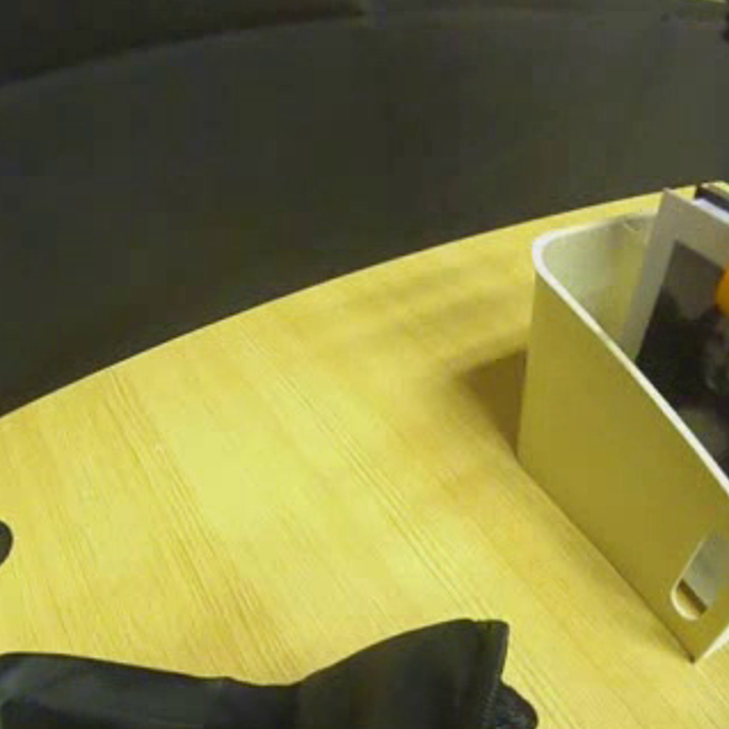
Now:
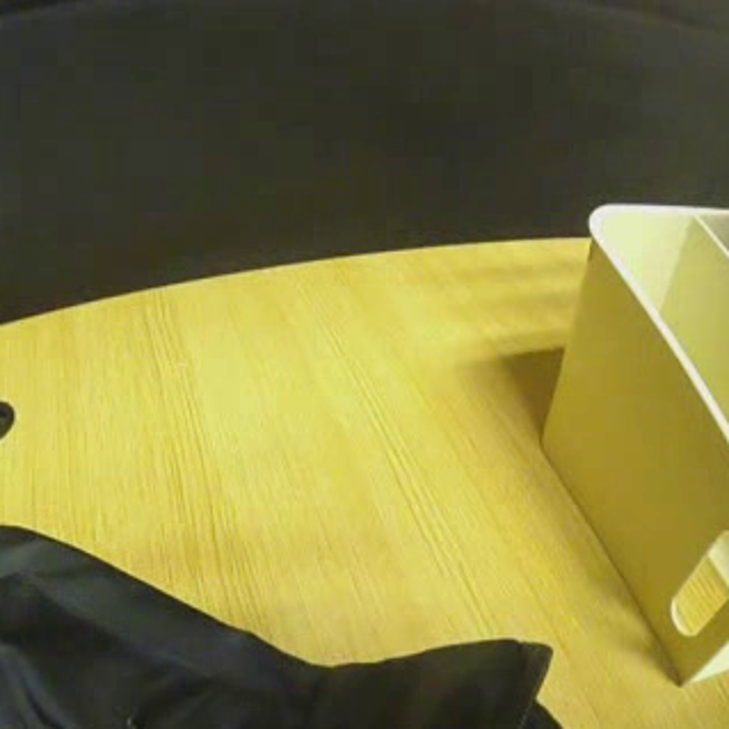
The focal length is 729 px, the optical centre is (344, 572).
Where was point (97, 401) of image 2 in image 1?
[86, 499]
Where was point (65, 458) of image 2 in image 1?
[73, 563]
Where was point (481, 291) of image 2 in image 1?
[418, 305]
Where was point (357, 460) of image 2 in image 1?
[350, 510]
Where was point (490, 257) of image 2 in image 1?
[419, 267]
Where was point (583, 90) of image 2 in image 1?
[474, 102]
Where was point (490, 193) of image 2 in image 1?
[412, 210]
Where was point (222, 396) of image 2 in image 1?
[204, 469]
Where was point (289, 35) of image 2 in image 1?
[185, 105]
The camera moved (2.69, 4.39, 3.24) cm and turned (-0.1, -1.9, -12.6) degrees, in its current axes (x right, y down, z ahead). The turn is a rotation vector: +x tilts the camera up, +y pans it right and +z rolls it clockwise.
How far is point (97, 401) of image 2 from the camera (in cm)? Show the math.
In image 1: (86, 499)
Lens distortion: too large to triangulate
Depth: about 60.0 cm
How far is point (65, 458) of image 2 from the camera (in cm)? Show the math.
In image 1: (73, 563)
Lens distortion: too large to triangulate
Depth: about 56.3 cm
